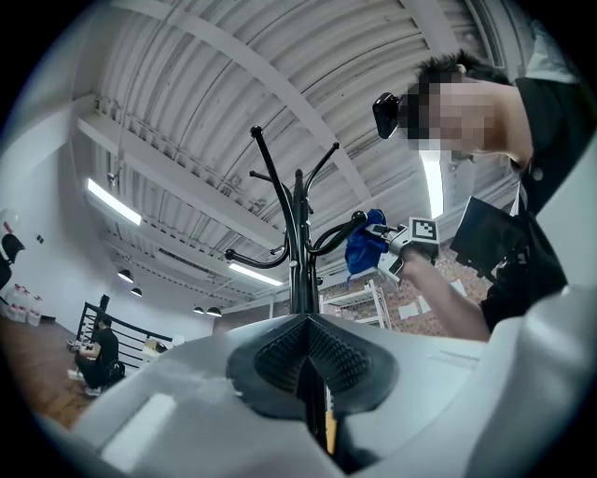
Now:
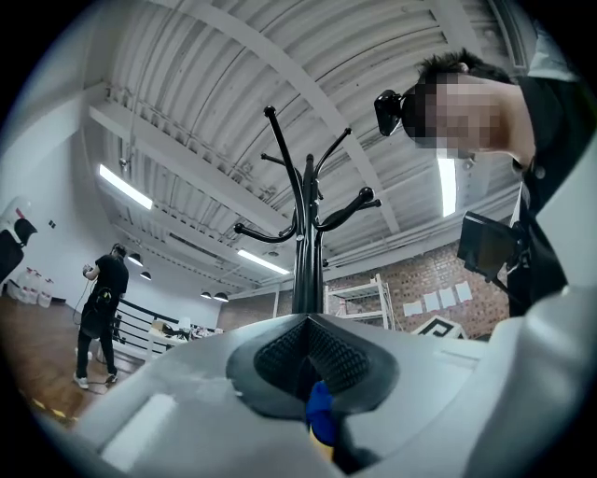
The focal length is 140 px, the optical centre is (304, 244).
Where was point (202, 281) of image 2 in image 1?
[194, 296]
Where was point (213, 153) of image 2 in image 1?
[201, 167]
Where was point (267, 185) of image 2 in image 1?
[256, 197]
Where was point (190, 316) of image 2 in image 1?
[184, 333]
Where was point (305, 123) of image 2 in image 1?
[292, 135]
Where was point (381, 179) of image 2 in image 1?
[368, 187]
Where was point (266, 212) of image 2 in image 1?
[256, 225]
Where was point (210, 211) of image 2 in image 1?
[200, 225]
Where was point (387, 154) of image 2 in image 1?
[374, 162]
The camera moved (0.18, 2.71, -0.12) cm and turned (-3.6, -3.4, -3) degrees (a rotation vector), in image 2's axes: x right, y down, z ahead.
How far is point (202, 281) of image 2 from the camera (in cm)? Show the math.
In image 1: (194, 296)
Lens distortion: too large to triangulate
Depth ≈ 498.2 cm
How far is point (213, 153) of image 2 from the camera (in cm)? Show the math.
In image 1: (201, 167)
Lens distortion: too large to triangulate
Depth ≈ 151.8 cm
